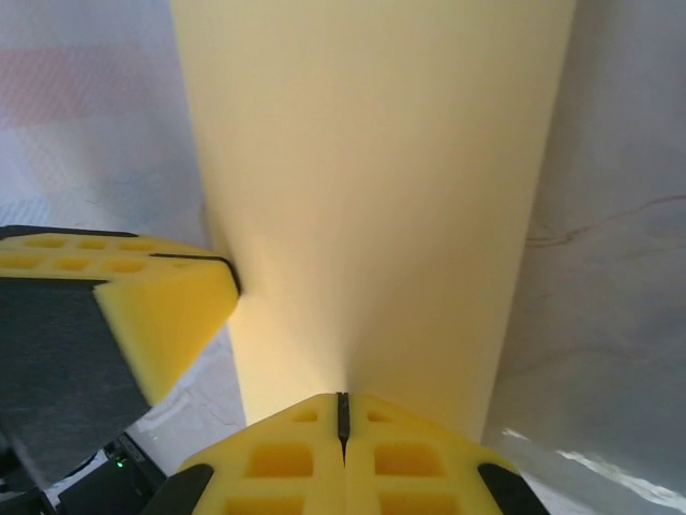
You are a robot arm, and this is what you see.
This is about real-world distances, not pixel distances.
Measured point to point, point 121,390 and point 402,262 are 76mm apart.
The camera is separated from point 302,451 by 69mm.
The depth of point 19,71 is 195mm.
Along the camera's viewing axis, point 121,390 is 104mm out.
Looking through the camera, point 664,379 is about 59mm away.
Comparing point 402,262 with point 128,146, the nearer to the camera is point 402,262.
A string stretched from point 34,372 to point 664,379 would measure 121mm.
